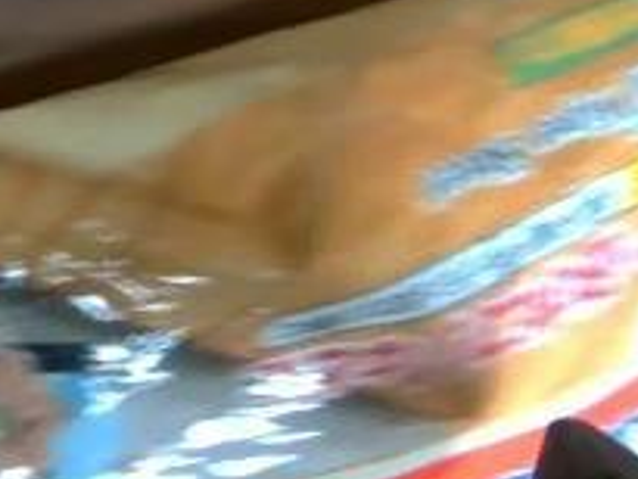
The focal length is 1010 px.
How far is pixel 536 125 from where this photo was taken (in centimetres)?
11.6

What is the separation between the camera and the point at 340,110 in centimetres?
10.2

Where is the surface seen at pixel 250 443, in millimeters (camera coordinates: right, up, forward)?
(-7, -19, 100)

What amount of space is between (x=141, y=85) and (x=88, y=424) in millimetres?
31

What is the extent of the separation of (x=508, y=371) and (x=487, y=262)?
13 mm

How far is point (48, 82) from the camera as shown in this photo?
3.70 inches

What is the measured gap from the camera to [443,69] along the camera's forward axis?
0.109 m

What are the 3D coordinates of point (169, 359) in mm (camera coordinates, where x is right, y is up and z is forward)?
(-14, -11, 93)

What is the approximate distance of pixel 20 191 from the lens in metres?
0.085

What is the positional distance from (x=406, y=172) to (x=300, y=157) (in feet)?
0.041

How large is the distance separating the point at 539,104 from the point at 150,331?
5.1 centimetres

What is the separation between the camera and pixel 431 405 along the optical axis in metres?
0.114

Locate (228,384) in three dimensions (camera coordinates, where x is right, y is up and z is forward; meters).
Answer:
(-0.009, -0.013, 0.097)

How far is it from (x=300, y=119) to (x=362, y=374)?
2.7 cm

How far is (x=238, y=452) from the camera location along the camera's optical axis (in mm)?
99

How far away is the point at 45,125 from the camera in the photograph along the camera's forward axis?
0.088 metres

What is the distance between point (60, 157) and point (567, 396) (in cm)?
6.9

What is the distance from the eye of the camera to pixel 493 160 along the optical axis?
0.113 m
